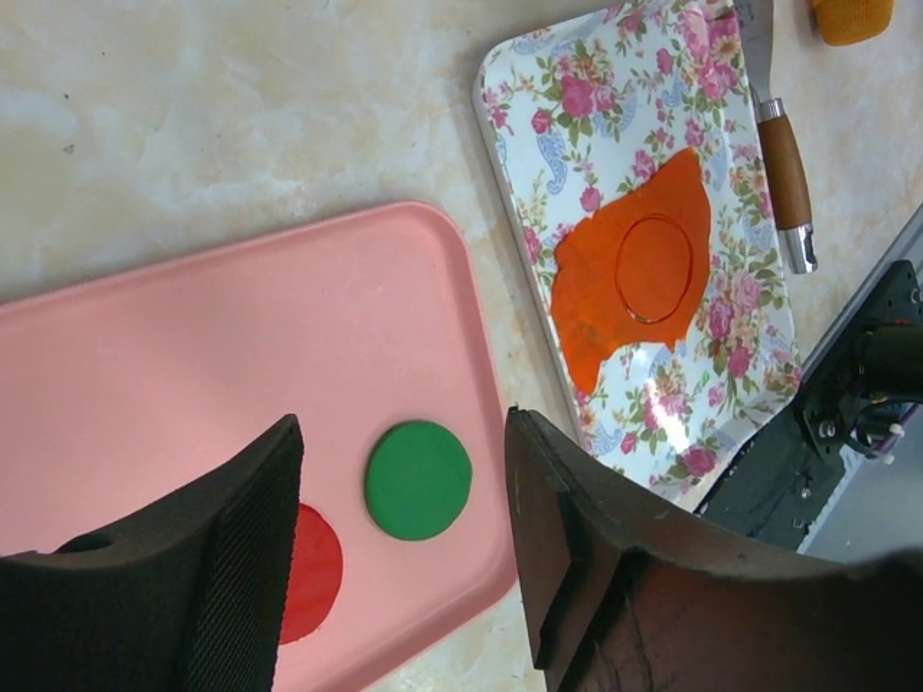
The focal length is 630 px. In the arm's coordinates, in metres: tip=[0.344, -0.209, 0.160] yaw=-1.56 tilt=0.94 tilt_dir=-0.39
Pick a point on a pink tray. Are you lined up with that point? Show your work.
Pink tray: at (0, 424)
Going straight down, the gripper lands at: (260, 379)
Gap right in the image ≈ -0.097 m
Gap up in the image ≈ -0.013 m
Image right, in the arm's axes = (cos(yaw), sin(yaw)) = (cos(-1.56), sin(-1.56)) = (0.011, -1.000)
Image up, in the arm's axes = (-sin(yaw), cos(yaw)) = (1.000, 0.011)
Move = gap right × image right + gap up × image up = -0.097 × (0.011, -1.000) + (-0.013) × (1.000, 0.011) = (-0.014, 0.097) m
Goal = tip + move = (0.344, -0.209) + (-0.014, 0.097) = (0.330, -0.112) m
Length of the move = √((-0.014)² + 0.097²) = 0.098 m
Lined up (within 0.02 m)? 0.098 ≥ 0.02, so no
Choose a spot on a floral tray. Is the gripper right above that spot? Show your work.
Floral tray: at (607, 90)
Going straight down, the gripper lands at: (260, 379)
Gap right in the image ≈ 0.203 m
Gap up in the image ≈ 0.162 m
Image right, in the arm's axes = (cos(yaw), sin(yaw)) = (cos(-1.56), sin(-1.56)) = (0.011, -1.000)
Image up, in the arm's axes = (-sin(yaw), cos(yaw)) = (1.000, 0.011)
Move = gap right × image right + gap up × image up = 0.203 × (0.011, -1.000) + 0.162 × (1.000, 0.011) = (0.164, -0.201) m
Goal = tip + move = (0.344, -0.209) + (0.164, -0.201) = (0.508, -0.410) m
Length of the move = √(0.164² + (-0.201)²) = 0.259 m
Lined up (within 0.02 m)? 0.259 ≥ 0.02, so no
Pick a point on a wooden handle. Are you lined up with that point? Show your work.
Wooden handle: at (782, 157)
Going straight down, the gripper lands at: (260, 379)
Gap right in the image ≈ 0.355 m
Gap up in the image ≈ 0.140 m
Image right, in the arm's axes = (cos(yaw), sin(yaw)) = (cos(-1.56), sin(-1.56)) = (0.011, -1.000)
Image up, in the arm's axes = (-sin(yaw), cos(yaw)) = (1.000, 0.011)
Move = gap right × image right + gap up × image up = 0.355 × (0.011, -1.000) + 0.140 × (1.000, 0.011) = (0.144, -0.353) m
Goal = tip + move = (0.344, -0.209) + (0.144, -0.353) = (0.488, -0.562) m
Length of the move = √(0.144² + (-0.353)²) = 0.381 m
Lined up (within 0.02 m)? 0.381 ≥ 0.02, so no
